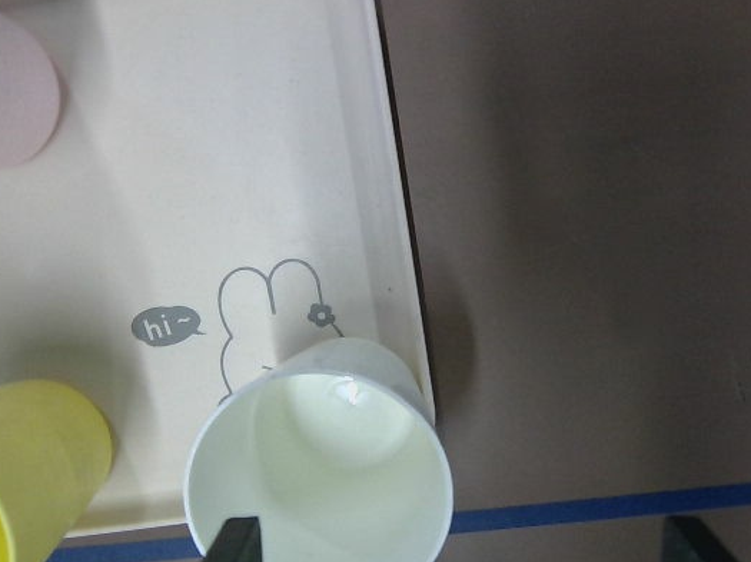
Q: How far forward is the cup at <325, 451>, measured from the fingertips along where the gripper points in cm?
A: 9.9 cm
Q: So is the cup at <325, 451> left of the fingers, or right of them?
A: left
